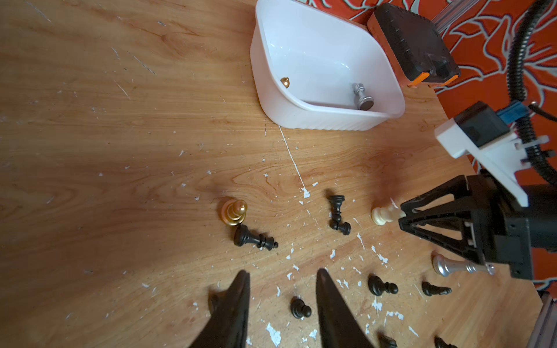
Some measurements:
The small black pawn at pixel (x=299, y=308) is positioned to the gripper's right.
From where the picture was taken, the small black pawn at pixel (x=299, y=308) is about 0.193 meters away.
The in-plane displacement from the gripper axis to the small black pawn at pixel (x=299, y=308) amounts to 0.017 meters right and 0.115 meters down.
